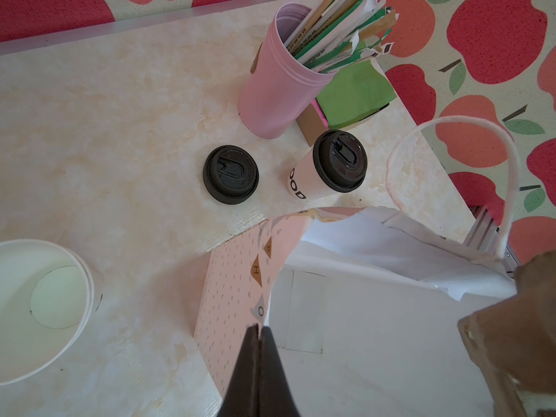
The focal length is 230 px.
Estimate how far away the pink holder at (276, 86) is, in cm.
32.3
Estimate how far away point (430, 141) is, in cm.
69.5
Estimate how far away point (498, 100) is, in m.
0.55
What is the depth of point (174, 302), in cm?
31.3
